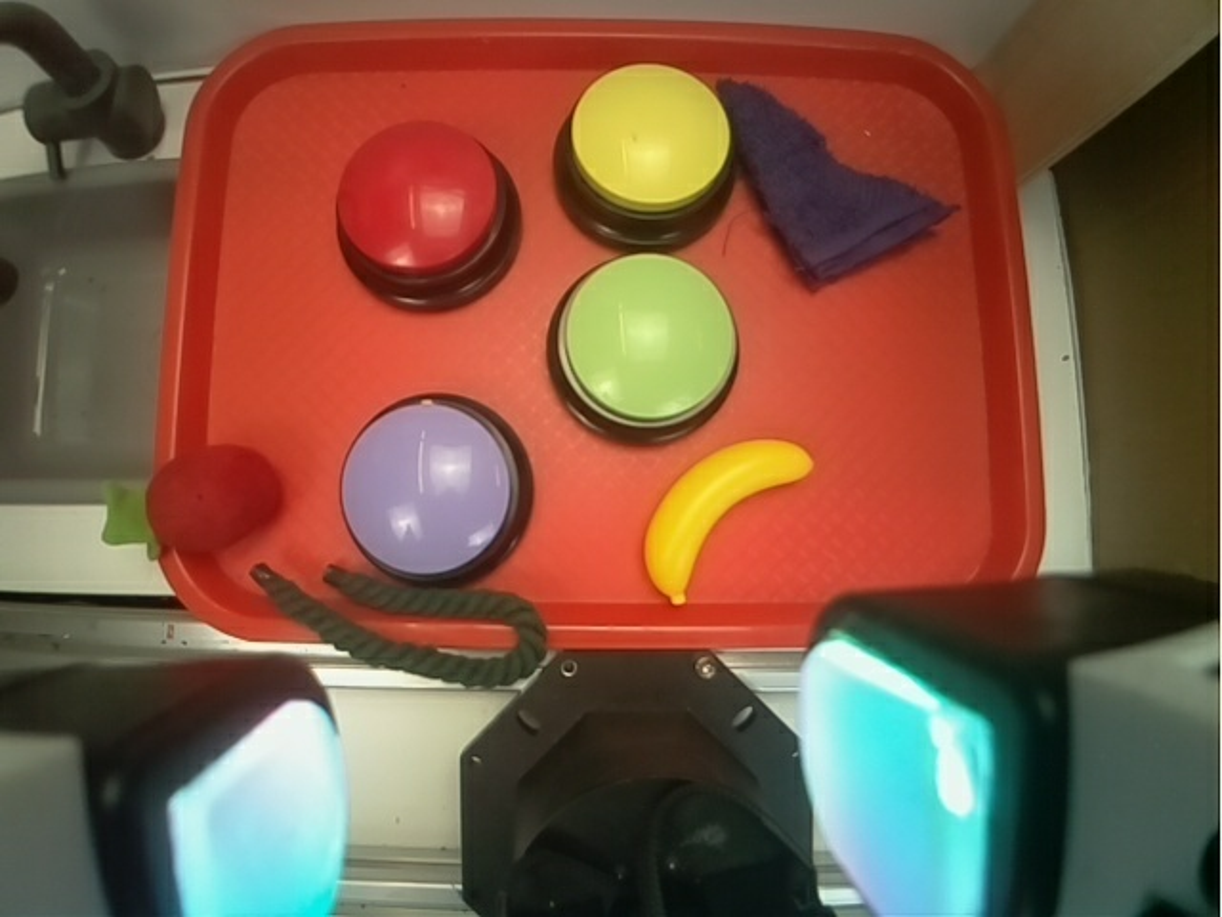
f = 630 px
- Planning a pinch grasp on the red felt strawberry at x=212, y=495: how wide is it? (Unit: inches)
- 1.7 inches
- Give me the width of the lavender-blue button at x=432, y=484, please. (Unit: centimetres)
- 7.4 centimetres
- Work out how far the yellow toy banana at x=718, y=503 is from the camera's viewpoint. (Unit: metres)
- 0.271 metres
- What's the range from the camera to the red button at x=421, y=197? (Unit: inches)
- 10.6 inches
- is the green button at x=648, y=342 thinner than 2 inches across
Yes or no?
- no
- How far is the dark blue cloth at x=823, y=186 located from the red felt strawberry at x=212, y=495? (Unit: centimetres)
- 30.8 centimetres
